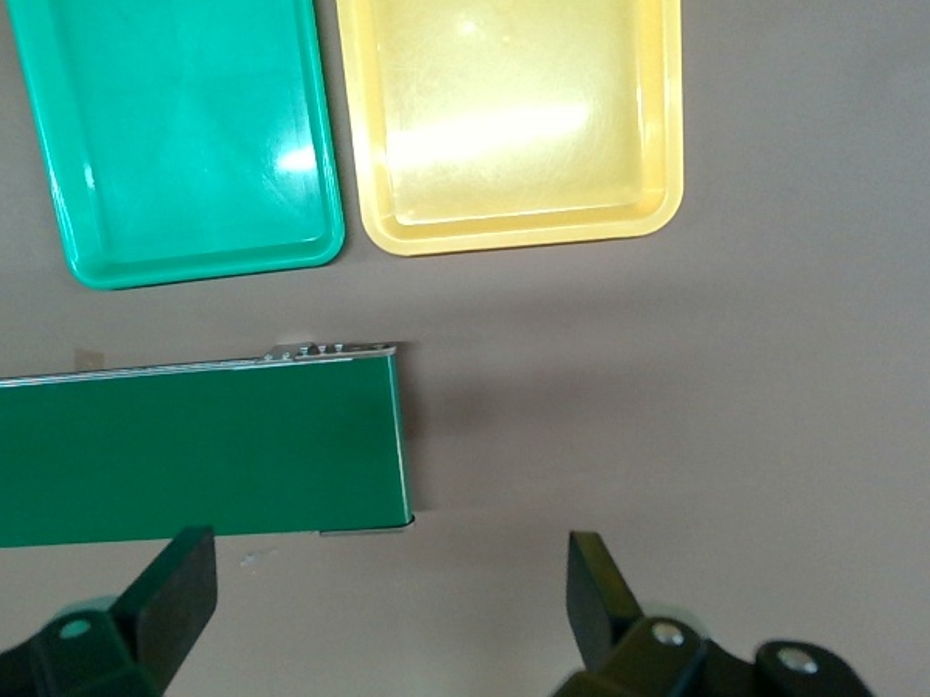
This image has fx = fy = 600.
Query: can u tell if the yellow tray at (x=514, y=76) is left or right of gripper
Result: right
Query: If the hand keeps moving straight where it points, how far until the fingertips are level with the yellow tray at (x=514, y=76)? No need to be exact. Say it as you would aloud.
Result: three hundred sixty-four millimetres
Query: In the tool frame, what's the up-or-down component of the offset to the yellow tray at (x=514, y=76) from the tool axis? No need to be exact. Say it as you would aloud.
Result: up two hundred twenty-eight millimetres
